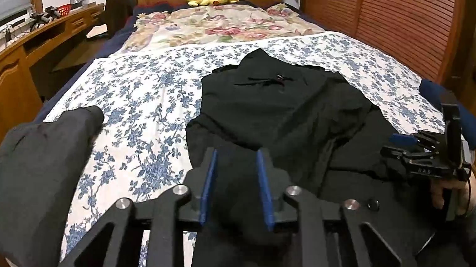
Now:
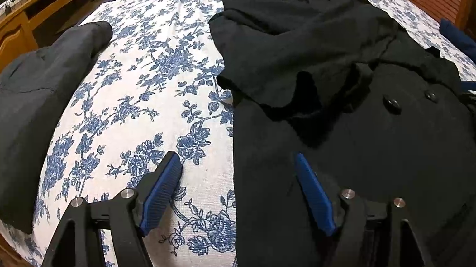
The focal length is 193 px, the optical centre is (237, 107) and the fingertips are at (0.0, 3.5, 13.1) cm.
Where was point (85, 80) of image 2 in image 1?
[85, 170]
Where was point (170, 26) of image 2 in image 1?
[154, 122]
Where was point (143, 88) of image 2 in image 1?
[134, 195]
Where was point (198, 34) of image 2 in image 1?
[176, 140]
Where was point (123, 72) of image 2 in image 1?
[116, 170]
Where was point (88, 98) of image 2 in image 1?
[91, 194]
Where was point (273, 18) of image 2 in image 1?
[243, 127]
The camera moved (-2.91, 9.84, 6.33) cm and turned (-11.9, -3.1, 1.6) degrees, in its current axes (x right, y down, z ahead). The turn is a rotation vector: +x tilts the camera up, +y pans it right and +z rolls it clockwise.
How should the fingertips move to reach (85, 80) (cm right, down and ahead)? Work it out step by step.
Match in image 1: (85, 170)
Lens distortion: too large to triangulate
Depth by eye ≈ 20.0 cm
Right of the camera ≈ -20.7 cm
Down from the camera ≈ -3.7 cm
Offset = (right, down, depth) − fingertips = (-20.7, -3.7, 20.0) − (0.0, 3.5, 13.1) = (-20.7, -7.2, 6.9) cm
Between the fingers? no
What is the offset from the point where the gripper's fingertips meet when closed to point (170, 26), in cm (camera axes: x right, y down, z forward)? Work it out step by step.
Match in image 1: (154, 122)
Lens distortion: too large to triangulate
Depth by eye ≈ 29.5 cm
Right of the camera ≈ -11.4 cm
Down from the camera ≈ -13.9 cm
Offset = (right, down, depth) − fingertips = (-11.4, -13.9, 29.5) − (0.0, 3.5, 13.1) = (-11.4, -17.4, 16.4) cm
Between the fingers? no
